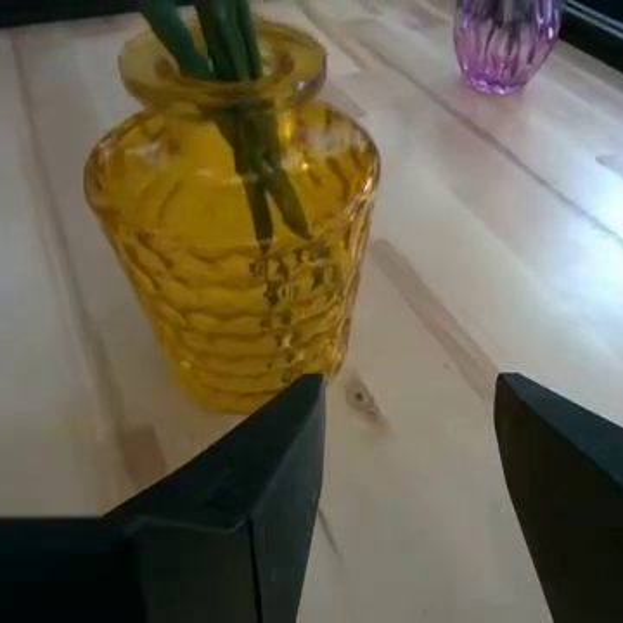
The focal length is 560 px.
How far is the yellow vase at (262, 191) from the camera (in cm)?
13.6
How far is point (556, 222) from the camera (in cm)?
25.1
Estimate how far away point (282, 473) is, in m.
0.07
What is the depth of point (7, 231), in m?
0.23
